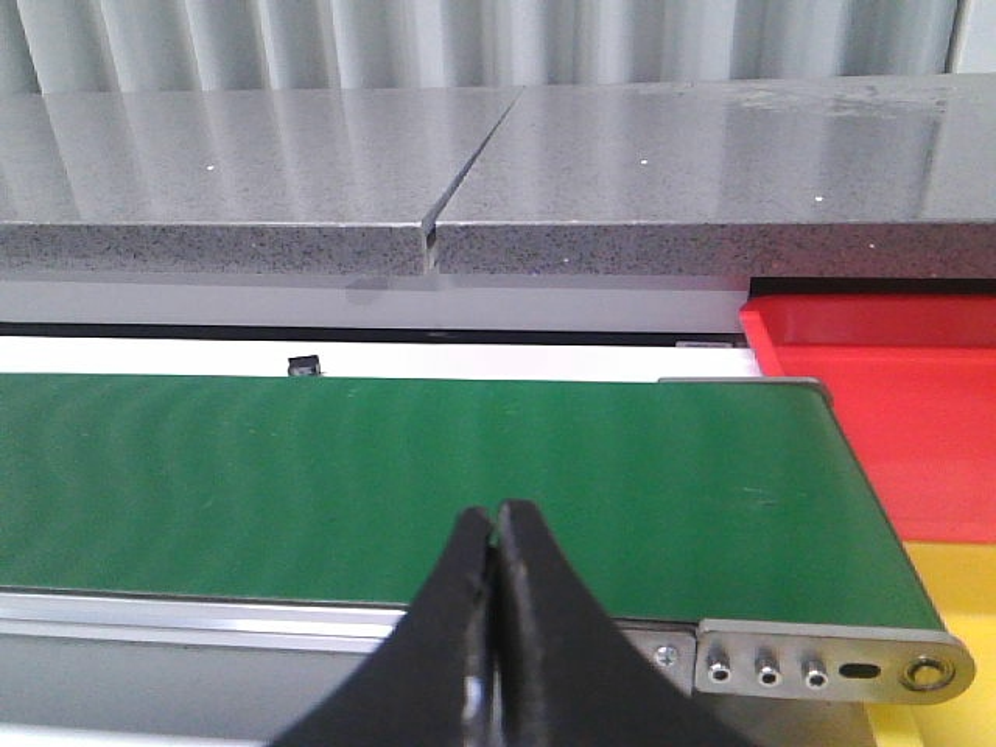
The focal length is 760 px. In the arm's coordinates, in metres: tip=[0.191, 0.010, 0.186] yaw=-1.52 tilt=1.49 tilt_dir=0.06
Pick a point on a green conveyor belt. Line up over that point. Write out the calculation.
Green conveyor belt: pixel (713, 498)
Where the gripper would land: below the picture
Gap right in the picture ≈ 0.071 m
Gap up in the picture ≈ 0.151 m
Picture right, in the arm's axes = (cos(yaw), sin(yaw)) = (cos(-1.52), sin(-1.52)) = (0.051, -0.999)
Picture up, in the arm's axes = (-sin(yaw), cos(yaw)) = (0.999, 0.051)
Move = gap right × picture right + gap up × picture up = 0.071 × (0.051, -0.999) + 0.151 × (0.999, 0.051) = (0.154, -0.063) m
Target = tip + move = (0.191, 0.010) + (0.154, -0.063) = (0.345, -0.053) m
Length of the move = √(0.154² + (-0.063)²) = 0.166 m
Lined up already (within 0.02 m)? 0.166 ≥ 0.02, so no
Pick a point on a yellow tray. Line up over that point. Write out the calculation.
Yellow tray: pixel (956, 571)
Where the gripper would land: below the picture
Gap right in the picture ≈ 0.176 m
Gap up in the picture ≈ 0.164 m
Picture right, in the arm's axes = (cos(yaw), sin(yaw)) = (cos(-1.52), sin(-1.52)) = (0.051, -0.999)
Picture up, in the arm's axes = (-sin(yaw), cos(yaw)) = (0.999, 0.051)
Move = gap right × picture right + gap up × picture up = 0.176 × (0.051, -0.999) + 0.164 × (0.999, 0.051) = (0.173, -0.167) m
Target = tip + move = (0.191, 0.010) + (0.173, -0.167) = (0.364, -0.157) m
Length of the move = √(0.173² + (-0.167)²) = 0.240 m
Lined up already (within 0.02 m)? 0.240 ≥ 0.02, so no
